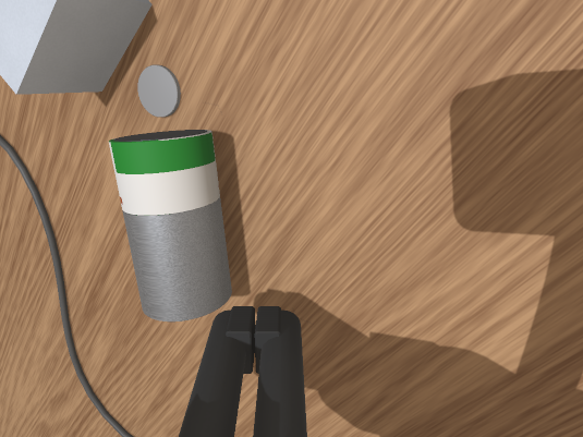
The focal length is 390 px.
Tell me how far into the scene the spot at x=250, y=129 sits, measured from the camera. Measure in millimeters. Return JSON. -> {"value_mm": 133}
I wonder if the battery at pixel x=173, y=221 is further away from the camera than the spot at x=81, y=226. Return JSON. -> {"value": false}
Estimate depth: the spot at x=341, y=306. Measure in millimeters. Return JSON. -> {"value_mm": 141}
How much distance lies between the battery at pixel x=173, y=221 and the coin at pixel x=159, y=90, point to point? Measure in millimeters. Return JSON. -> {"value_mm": 53}
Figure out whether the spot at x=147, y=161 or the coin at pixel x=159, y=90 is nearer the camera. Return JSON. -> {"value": "spot at x=147, y=161"}
